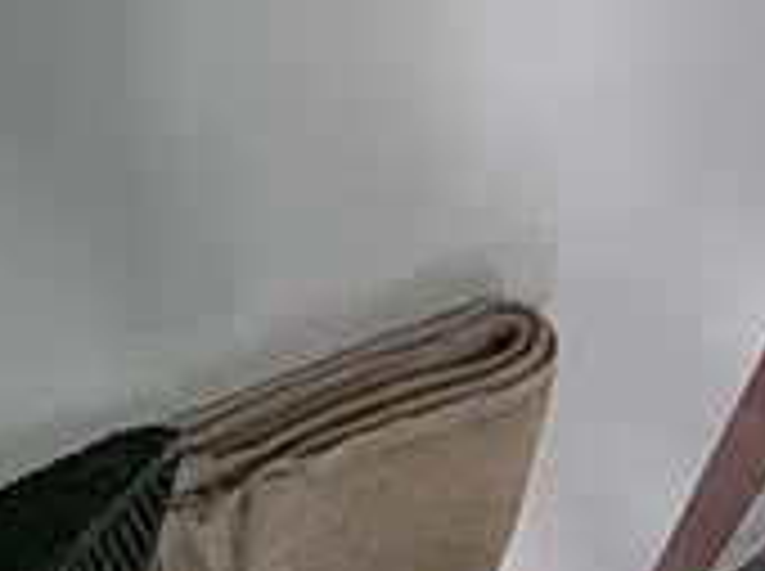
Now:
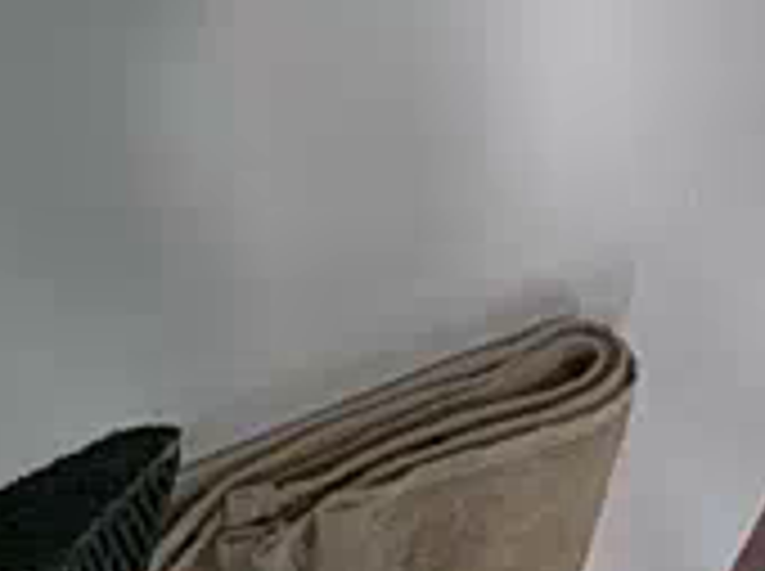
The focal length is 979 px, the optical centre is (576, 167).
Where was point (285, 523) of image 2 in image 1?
[223, 492]
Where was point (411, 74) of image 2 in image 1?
[342, 66]
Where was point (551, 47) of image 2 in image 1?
[474, 41]
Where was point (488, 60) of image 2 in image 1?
[414, 53]
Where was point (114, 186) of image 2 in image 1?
[63, 169]
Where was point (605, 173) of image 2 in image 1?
[529, 159]
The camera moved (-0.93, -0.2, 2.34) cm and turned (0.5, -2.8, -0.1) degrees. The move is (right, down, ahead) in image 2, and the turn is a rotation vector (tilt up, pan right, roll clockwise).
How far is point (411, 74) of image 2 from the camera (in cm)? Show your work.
Same point in image 1: (342, 66)
Lens distortion: small
Without the rotation = (342, 66) rotated by (-0.5, 2.8, 0.1) degrees = (392, 75)
Parallax in x = 392 − 411 = -19 px
Pixels from centre = 392 − 576 = -184 px
Depth = (focal length × move right − pixels from centre × move ahead) ÷ parallax = (979 × (-0.93) − (-184) × 2.34) ÷ (-19) = (-910.47 − (-430.56)) ÷ (-19) = -479.91 ÷ (-19) = 25.3 cm
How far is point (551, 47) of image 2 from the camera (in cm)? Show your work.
Same point in image 1: (474, 41)
Lens distortion: small
Without the rotation = (474, 41) rotated by (-0.5, 2.8, 0.1) degrees = (522, 50)
Parallax in x = 522 − 551 = -29 px
Pixels from centre = 522 − 576 = -54 px
Depth = (focal length × move right − pixels from centre × move ahead) ÷ parallax = (979 × (-0.93) − (-54) × 2.34) ÷ (-29) = (-910.47 − (-126.36)) ÷ (-29) = -784.11 ÷ (-29) = 27.0 cm
